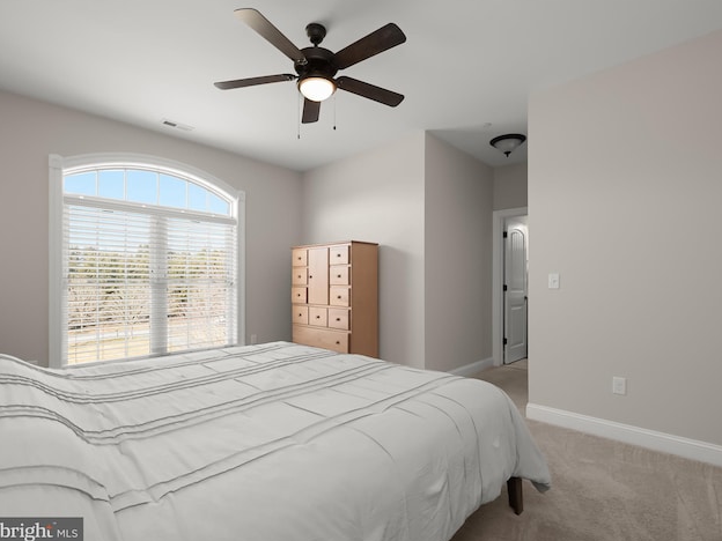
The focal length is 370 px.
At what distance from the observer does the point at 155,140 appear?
397cm

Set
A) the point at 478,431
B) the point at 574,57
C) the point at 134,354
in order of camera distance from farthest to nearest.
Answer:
the point at 134,354
the point at 574,57
the point at 478,431

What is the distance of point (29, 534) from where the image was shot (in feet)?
2.40

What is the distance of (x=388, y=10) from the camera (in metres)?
2.23

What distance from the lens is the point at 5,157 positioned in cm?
308

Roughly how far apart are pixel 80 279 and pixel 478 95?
13.2ft

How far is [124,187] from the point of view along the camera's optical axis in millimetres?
3834

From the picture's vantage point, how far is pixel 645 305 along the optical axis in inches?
104

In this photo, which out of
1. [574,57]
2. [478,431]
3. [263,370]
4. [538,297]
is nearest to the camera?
[478,431]

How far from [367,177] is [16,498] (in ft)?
13.9

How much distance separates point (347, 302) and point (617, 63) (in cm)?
308

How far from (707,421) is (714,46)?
8.03 feet

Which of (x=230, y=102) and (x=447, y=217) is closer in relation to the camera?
(x=230, y=102)

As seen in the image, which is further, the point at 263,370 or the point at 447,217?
the point at 447,217

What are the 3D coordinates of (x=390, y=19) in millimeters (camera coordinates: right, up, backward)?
(184, 1561, -2305)

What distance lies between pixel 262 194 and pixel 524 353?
14.6 feet

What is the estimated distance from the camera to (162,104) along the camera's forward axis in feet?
11.0

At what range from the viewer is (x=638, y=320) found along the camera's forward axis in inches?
105

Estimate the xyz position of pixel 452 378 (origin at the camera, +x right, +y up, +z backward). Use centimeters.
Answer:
(48, -56, -194)

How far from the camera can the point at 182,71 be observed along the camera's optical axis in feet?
9.27

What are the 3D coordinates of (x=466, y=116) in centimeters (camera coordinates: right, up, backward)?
(103, 150, -362)

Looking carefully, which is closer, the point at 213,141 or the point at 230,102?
the point at 230,102

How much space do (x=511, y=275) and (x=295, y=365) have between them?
13.2 ft
